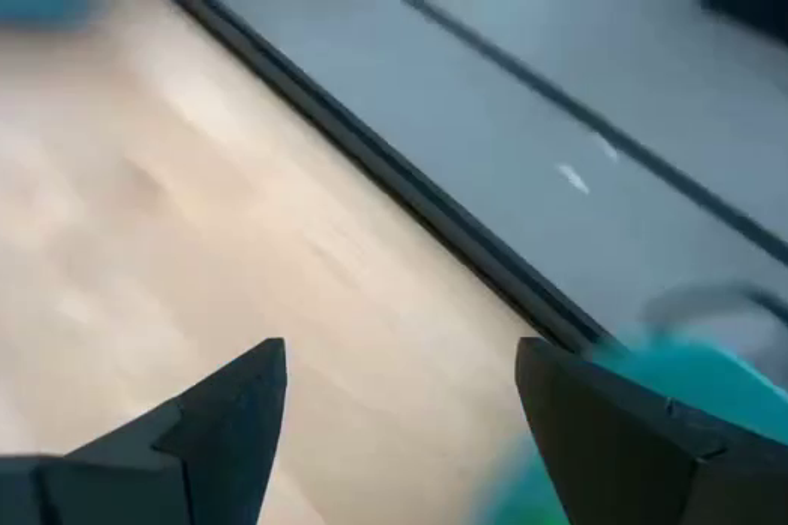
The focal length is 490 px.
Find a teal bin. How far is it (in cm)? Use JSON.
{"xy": [713, 394], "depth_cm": 20.2}
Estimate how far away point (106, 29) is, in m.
0.394
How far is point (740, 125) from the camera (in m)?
1.525
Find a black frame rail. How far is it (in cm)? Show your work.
Position in the image: (382, 166)
Opposite edges: (379, 184), (402, 157)
Span in the image = sqrt((402 - 379)**2 + (184 - 157)**2) = 35 px
Real span ~ 2.3 cm
Distance = focal length * real span / span in the image = 490 * 2.3 / 35 = 32.2 cm
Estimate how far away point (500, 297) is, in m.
0.290
